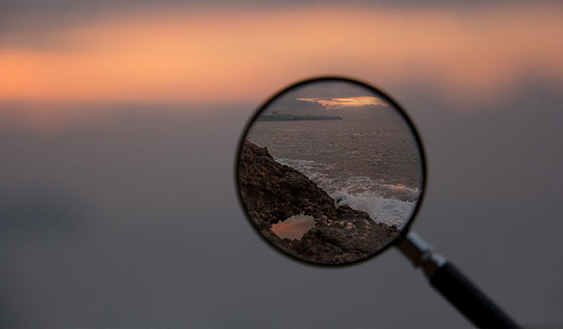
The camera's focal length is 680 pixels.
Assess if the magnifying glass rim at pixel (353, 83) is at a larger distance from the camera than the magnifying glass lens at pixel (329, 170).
no
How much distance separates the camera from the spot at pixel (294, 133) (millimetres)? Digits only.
292
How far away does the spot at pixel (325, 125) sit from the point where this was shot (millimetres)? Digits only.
299
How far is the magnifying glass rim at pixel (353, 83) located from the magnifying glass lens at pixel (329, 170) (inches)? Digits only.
2.0
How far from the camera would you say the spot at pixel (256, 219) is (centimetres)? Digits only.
26.8
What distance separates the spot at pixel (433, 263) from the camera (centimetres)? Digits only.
21.7
